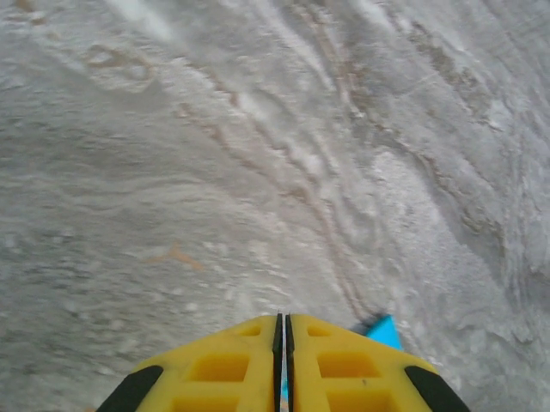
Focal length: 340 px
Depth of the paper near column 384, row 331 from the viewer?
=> 6.6 inches
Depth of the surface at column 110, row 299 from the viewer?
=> 4.2 inches
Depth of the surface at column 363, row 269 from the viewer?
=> 6.9 inches
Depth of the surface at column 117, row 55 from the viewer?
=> 4.6 inches
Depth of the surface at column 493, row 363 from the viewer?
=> 9.3 inches
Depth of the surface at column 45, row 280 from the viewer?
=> 3.8 inches
